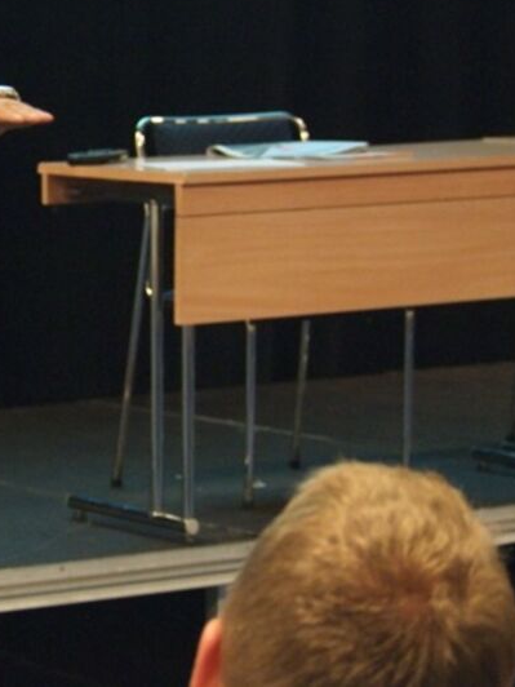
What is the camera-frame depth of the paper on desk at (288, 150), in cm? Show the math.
Opposite edges: (206, 150), (366, 150)
True size across the line of sight ≈ 34.9 cm
Size in pixels = 366 - 206 = 160 px
Focal length ≈ 4340 px
Depth = focal length · true size / size in pixels = 4340 · 34.9 / 160 = 946.7 cm
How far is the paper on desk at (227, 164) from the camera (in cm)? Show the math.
Opposite edges: (133, 165), (302, 165)
True size across the line of sight ≈ 35.0 cm
Size in pixels = 302 - 133 = 169 px
Depth = focal length · true size / size in pixels = 4340 · 35.0 / 169 = 898.8 cm
